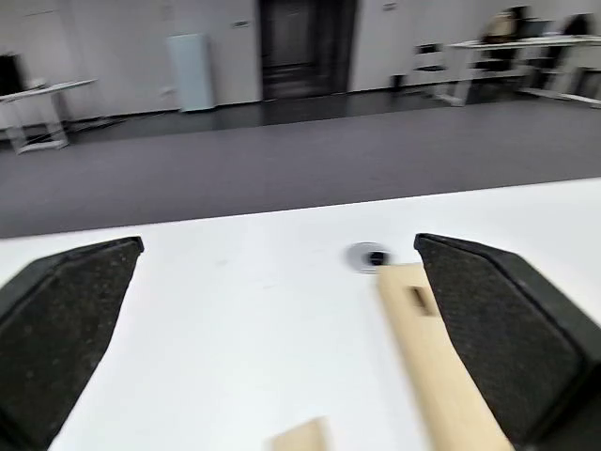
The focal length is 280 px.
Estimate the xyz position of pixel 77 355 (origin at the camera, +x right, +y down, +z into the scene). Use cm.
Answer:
(-5.2, 2.9, 6.7)

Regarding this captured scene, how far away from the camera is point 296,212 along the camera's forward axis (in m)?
0.505

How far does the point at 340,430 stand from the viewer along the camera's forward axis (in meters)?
0.212

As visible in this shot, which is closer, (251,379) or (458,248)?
(458,248)

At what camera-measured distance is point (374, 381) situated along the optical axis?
0.240 meters

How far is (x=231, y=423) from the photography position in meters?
0.225

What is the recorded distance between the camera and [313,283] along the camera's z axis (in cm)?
35.1

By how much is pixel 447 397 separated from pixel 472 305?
0.176m

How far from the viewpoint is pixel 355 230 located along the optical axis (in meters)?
0.441

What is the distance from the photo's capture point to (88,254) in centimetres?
7.4

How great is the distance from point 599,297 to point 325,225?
0.326 m

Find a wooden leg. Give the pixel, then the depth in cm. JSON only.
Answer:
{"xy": [423, 365], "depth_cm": 22.4}

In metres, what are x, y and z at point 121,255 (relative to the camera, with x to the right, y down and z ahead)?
(-0.054, 0.006, 0.088)

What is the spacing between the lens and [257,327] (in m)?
0.303

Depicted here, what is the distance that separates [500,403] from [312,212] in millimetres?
445

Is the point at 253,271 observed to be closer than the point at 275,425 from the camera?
No

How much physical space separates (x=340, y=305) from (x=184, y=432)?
0.182m

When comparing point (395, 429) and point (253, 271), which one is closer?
point (395, 429)
